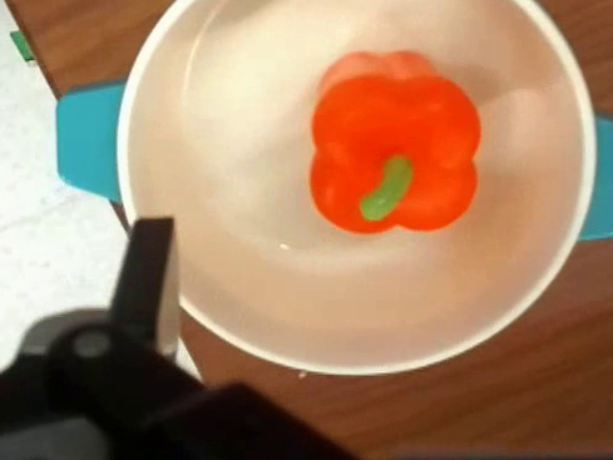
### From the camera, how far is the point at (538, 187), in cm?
26.5 cm

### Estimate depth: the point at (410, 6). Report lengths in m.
0.277 m

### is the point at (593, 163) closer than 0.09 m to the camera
no

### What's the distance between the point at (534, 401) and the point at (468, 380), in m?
0.024 m

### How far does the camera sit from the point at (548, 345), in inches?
12.7 in

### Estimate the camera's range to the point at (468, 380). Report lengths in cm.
32.9 cm

